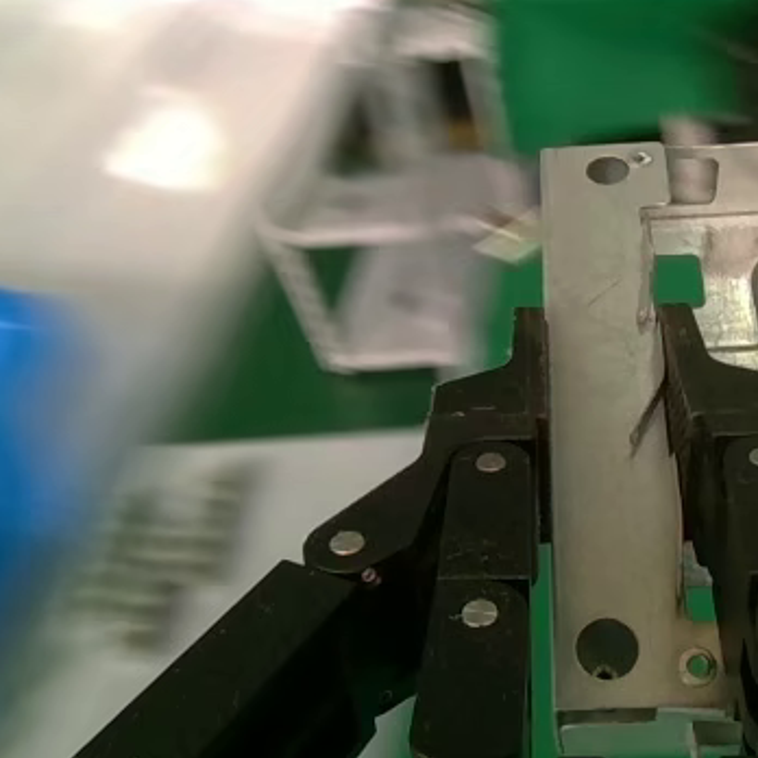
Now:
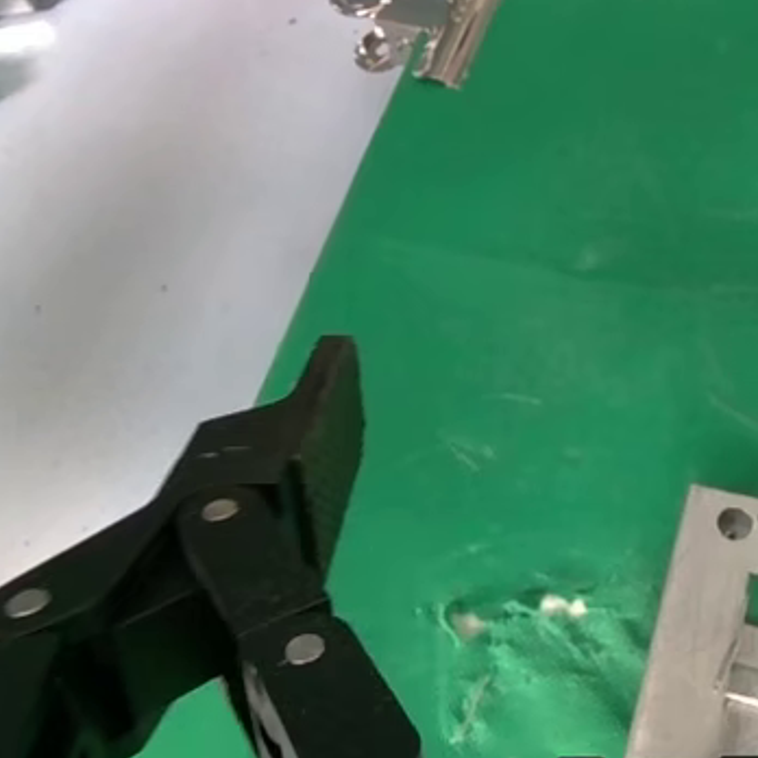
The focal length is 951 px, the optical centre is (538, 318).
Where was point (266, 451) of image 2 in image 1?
on the gripper
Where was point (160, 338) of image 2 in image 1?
out of view
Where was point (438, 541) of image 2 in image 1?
out of view
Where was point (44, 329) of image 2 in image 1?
out of view
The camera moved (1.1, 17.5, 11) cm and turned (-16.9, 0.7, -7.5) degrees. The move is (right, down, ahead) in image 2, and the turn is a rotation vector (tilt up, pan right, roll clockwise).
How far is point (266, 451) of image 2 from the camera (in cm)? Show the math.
In image 1: it moves with the camera, so can't triangulate
Estimated depth ≈ 12.6 cm
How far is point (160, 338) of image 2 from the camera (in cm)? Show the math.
In image 1: out of view, so can't triangulate
Estimated depth ≈ 45.4 cm
